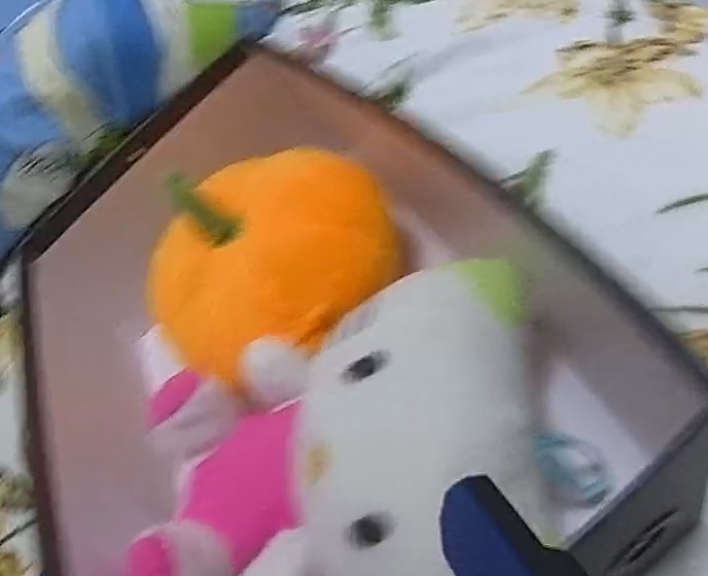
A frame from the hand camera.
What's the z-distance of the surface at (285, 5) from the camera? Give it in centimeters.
Its depth is about 65.3 centimeters.
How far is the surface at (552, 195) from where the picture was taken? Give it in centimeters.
Approximately 32.3 centimeters.
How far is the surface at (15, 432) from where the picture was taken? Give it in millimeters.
That's 448 millimeters.
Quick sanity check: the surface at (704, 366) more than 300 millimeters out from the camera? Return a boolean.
false
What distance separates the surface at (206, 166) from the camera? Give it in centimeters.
Approximately 38.1 centimeters.
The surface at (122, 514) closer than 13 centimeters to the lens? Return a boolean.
false
